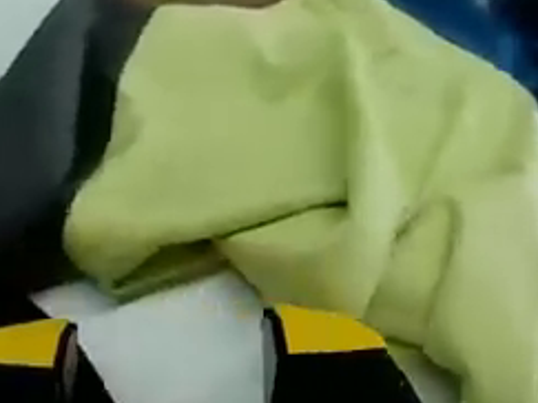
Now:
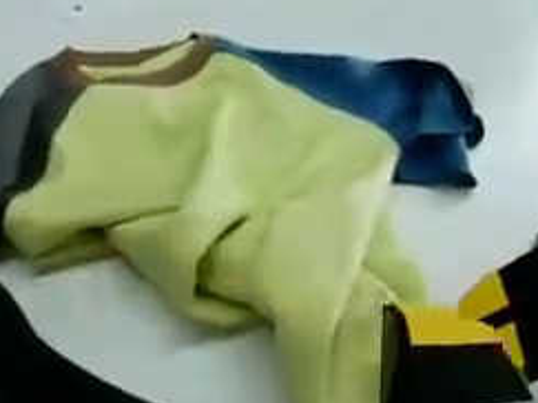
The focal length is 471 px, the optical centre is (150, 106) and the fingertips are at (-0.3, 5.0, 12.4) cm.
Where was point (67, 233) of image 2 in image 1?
[160, 248]
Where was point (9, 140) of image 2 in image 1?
[60, 93]
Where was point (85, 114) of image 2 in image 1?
[157, 49]
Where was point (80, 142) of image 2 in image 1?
[157, 94]
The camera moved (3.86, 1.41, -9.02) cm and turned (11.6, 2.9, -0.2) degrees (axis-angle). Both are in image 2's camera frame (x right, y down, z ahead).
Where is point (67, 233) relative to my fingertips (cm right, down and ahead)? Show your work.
Match in image 1: (160, 248)
Lens distortion: small
Corrected for the turn = (160, 248) rotated by (-11.6, -2.9, 0.2) degrees = (135, 360)
Shift in y = 360 - 233 = 127 px
Pixels from centre = 360 - 106 = 254 px
Depth = (focal length * move down - pixels from centre * move ahead) / shift = (471 * 1.41 - 254 * (-9.02)) / 127 = (664.11 - (-2291.08)) / 127 = 2955.19 / 127 = 23.3 cm
Right of the camera ≈ -4.3 cm
Down from the camera ≈ 6.5 cm
From the fingertips = (right, down, depth) - fingertips = (-4.3, 6.5, 23.3) - (-0.3, 5.0, 12.4) = (-4.0, 1.5, 10.9) cm
Would the fingertips close on that exact spot? no
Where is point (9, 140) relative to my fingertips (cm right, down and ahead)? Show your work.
Match in image 1: (60, 93)
Lens distortion: small
Corrected for the turn = (60, 93) rotated by (-11.6, -2.9, 0.2) degrees = (33, 189)
Shift in y = 189 - 140 = 49 px
Pixels from centre = 189 - 106 = 83 px
Depth = (focal length * move down - pixels from centre * move ahead) / shift = (471 * 1.41 - 83 * (-9.02)) / 49 = (664.11 - (-748.66)) / 49 = 1412.77 / 49 = 28.8 cm
Right of the camera ≈ -8.9 cm
Down from the camera ≈ 2.1 cm
From the fingertips = (right, down, depth) - fingertips = (-8.9, 2.1, 28.8) - (-0.3, 5.0, 12.4) = (-8.6, -2.9, 16.4) cm
Would the fingertips close on that exact spot? no
